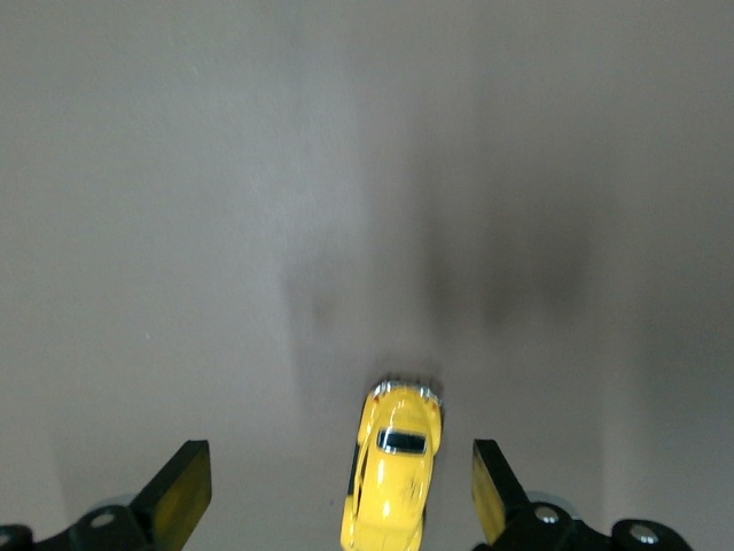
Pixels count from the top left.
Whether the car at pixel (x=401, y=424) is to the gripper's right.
yes
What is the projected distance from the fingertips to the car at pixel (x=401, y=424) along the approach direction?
approximately 7.0 cm
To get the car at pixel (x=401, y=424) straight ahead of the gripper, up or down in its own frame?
down
